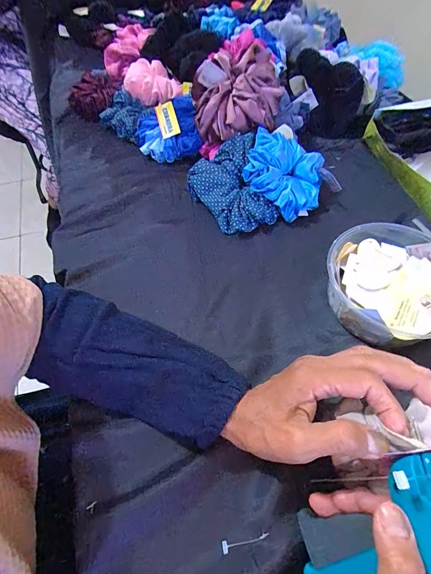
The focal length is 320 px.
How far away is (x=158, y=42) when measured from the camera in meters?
0.606

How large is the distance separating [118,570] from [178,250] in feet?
1.082

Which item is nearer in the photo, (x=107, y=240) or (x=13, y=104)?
(x=107, y=240)

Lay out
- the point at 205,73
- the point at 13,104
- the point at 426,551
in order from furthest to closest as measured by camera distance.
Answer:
1. the point at 13,104
2. the point at 205,73
3. the point at 426,551

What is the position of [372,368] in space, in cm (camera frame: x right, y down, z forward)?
(11.3, 5.9, 23.0)

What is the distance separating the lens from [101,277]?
1.392 feet

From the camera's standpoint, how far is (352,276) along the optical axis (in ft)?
1.135

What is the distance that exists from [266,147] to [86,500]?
443 millimetres

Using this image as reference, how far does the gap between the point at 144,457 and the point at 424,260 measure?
13.90 inches

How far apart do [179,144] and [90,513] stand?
0.491 m

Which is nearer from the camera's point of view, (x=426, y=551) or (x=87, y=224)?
(x=426, y=551)

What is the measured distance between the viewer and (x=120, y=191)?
48.4 centimetres

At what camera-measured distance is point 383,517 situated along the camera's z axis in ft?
0.594

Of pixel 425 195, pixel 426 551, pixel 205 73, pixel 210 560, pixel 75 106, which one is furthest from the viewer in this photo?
pixel 75 106

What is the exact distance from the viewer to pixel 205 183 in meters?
0.445

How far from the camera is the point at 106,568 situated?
0.238 m

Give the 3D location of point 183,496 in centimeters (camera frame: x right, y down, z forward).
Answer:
(-2.7, 17.4, 26.4)

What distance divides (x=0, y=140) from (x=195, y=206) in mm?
1816

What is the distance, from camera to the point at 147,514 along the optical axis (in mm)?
258

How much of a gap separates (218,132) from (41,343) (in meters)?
0.391

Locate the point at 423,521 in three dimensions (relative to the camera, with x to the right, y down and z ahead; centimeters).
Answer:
(11.5, 13.0, 17.6)

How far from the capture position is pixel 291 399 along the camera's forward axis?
227mm
